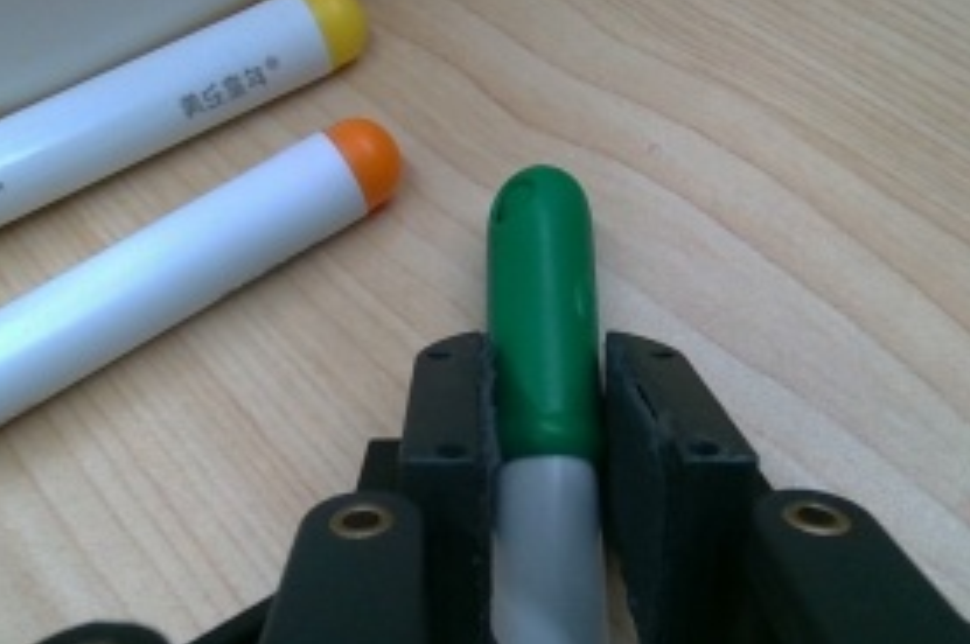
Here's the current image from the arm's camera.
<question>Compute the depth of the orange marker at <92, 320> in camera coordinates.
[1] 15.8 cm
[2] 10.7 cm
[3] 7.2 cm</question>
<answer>[2] 10.7 cm</answer>
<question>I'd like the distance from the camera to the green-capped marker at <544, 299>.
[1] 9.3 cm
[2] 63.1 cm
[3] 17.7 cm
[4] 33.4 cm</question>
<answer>[1] 9.3 cm</answer>
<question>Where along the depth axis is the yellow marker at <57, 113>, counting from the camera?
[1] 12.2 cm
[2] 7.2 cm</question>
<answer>[1] 12.2 cm</answer>
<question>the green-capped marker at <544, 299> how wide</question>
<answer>1.4 cm</answer>
